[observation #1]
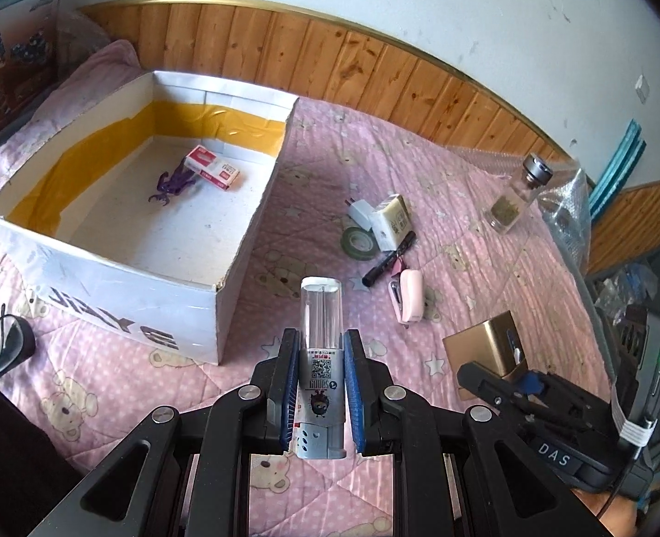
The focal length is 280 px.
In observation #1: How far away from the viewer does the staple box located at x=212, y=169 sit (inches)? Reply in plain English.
I'd estimate 12.9 inches.
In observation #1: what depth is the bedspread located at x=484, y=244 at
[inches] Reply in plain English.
The depth is 18.6 inches.
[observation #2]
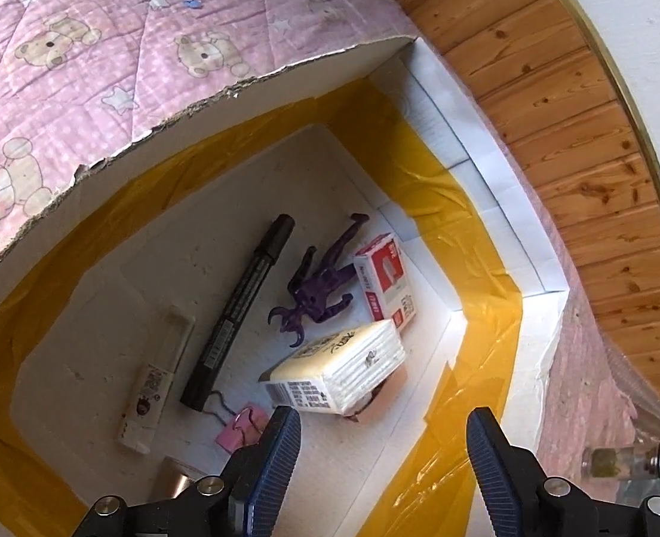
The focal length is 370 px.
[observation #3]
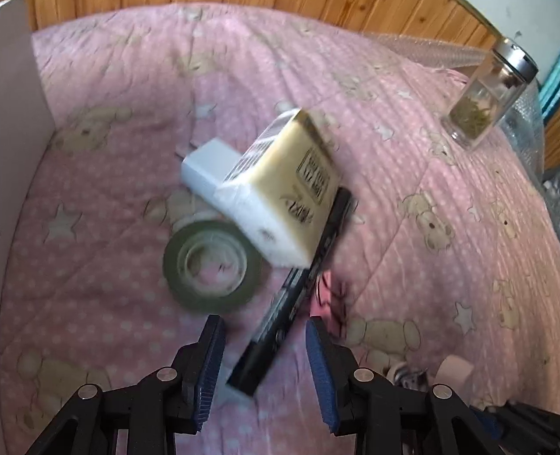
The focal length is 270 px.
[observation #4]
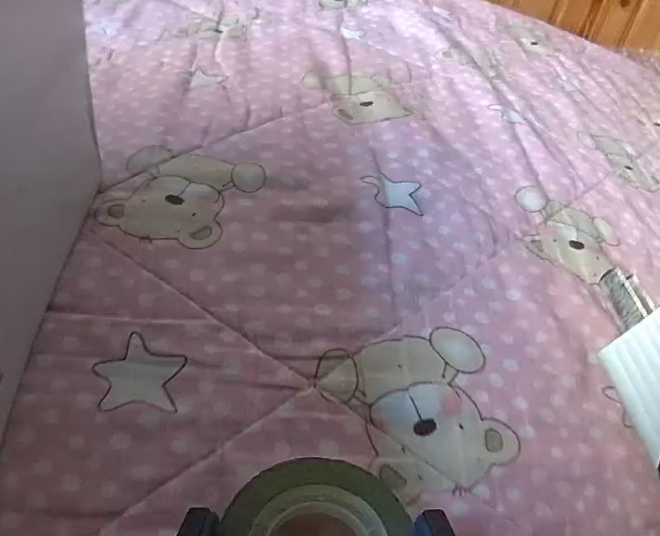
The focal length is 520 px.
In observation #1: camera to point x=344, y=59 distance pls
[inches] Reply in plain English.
Close to 21.5 inches.
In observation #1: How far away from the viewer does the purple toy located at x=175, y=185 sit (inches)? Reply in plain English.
Close to 11.9 inches.
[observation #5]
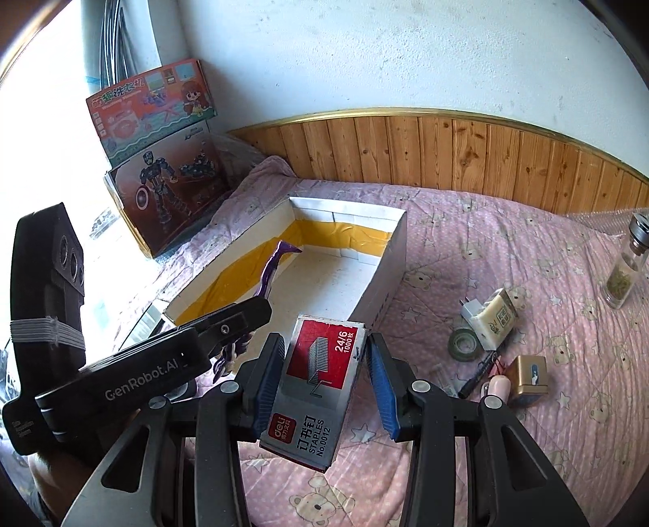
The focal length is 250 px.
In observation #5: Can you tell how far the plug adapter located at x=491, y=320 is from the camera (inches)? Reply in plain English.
Close to 10.4 inches.
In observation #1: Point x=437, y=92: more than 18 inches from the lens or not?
Yes.
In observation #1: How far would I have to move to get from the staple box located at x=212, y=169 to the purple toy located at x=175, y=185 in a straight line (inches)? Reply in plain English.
About 2.1 inches, straight-line.
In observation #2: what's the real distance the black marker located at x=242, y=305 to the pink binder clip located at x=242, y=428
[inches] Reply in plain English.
Roughly 2.8 inches in a straight line.
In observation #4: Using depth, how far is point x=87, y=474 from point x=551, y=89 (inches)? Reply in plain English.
Straight line: 14.8 inches.
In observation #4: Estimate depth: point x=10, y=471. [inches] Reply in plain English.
Maybe 4.5 inches.
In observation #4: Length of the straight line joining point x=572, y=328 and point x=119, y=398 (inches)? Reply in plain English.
Just about 6.4 inches.
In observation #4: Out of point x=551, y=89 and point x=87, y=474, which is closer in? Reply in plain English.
Should be point x=87, y=474.
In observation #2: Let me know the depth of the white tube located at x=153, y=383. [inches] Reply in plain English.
The depth is 6.7 inches.
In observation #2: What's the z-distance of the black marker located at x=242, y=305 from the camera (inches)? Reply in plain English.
Close to 8.2 inches.
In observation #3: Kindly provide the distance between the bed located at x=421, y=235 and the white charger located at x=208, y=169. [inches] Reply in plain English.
The distance is about 6.2 inches.
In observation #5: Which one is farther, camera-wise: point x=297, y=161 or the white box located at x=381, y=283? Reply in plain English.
Point x=297, y=161.
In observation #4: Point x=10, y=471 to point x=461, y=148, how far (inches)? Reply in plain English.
About 9.4 inches, straight-line.
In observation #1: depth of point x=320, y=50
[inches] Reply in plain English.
20.9 inches or so.
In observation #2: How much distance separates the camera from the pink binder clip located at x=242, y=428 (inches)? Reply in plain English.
The camera is 7.5 inches from the pink binder clip located at x=242, y=428.
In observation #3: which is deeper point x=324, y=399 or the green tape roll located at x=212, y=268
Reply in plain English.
The green tape roll located at x=212, y=268 is the more distant one.
